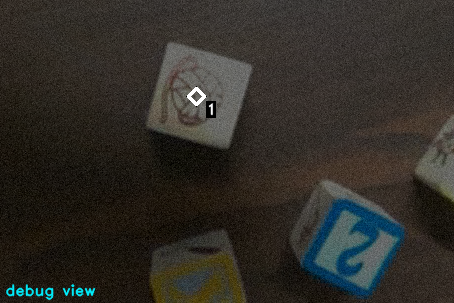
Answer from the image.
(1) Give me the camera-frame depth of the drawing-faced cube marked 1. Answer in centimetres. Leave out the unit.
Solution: 22.2
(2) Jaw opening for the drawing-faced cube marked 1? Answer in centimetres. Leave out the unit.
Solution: 3.1
